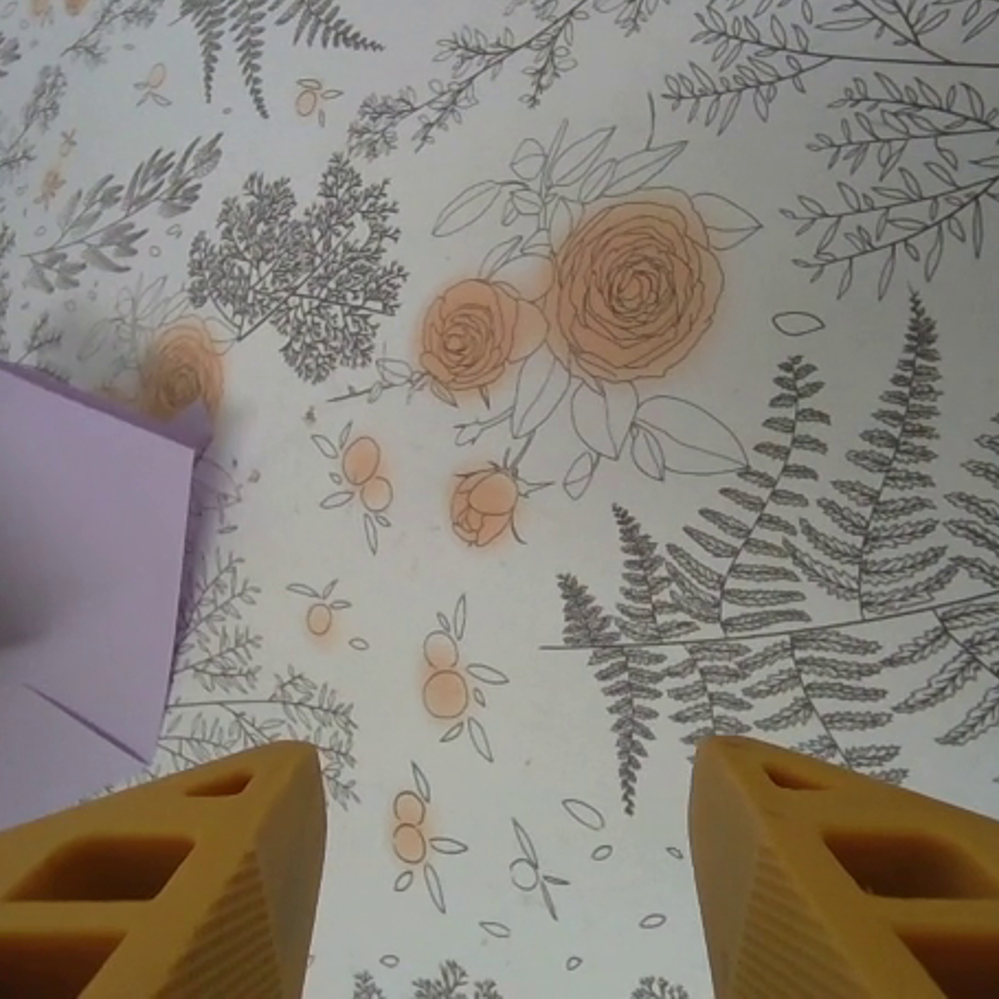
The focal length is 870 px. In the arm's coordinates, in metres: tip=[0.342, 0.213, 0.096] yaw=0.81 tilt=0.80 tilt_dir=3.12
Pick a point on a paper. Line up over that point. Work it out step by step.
Paper: pixel (73, 571)
Going straight down, the gripper lands at: (757, 689)
Offset right in the image ≈ -0.212 m
Offset up in the image ≈ 0.020 m
Image right, in the arm's axes = (cos(yaw), sin(yaw)) = (cos(0.81), sin(0.81)) = (0.689, 0.724)
Image up, in the arm's axes = (-sin(yaw), cos(yaw)) = (-0.724, 0.689)
Move = offset right * image right + offset up * image up = -0.212 * (0.689, 0.724) + 0.020 * (-0.724, 0.689) = (-0.161, -0.140) m
New position = tip + move = (0.342, 0.213) + (-0.161, -0.140) = (0.181, 0.073) m
Length of the move = sqrt((-0.161)^2 + (-0.140)^2) = 0.213 m
Already lined up (within 0.02 m)? 0.213 >= 0.02, so no
